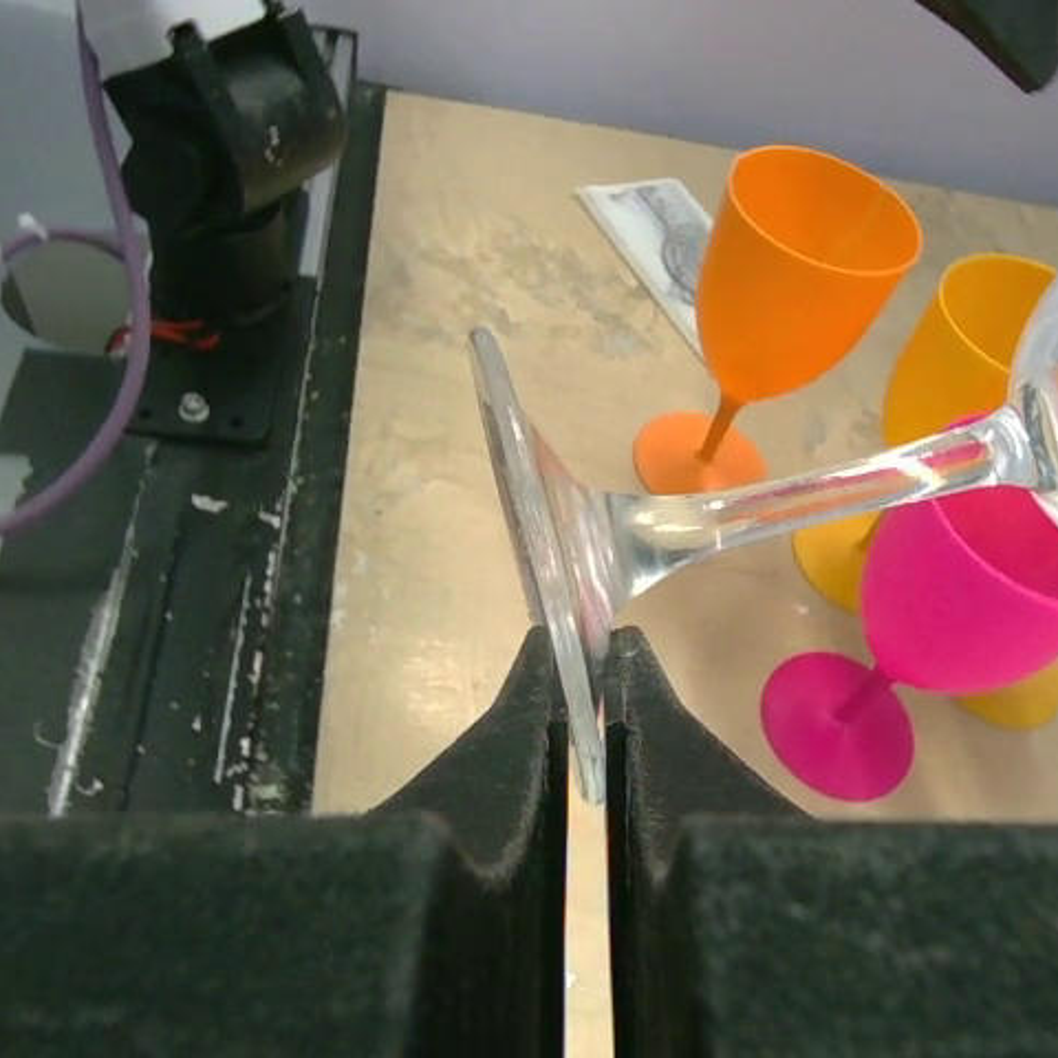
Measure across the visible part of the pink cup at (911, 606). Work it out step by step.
Physical size ≈ 6.4 cm
Edge pixels: (869, 551), (979, 693)
Apparent size = √((979 − 869)² + (693 − 551)²) = 180 px
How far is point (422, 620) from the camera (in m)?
0.426
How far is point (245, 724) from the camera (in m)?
0.377
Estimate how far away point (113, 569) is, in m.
0.397
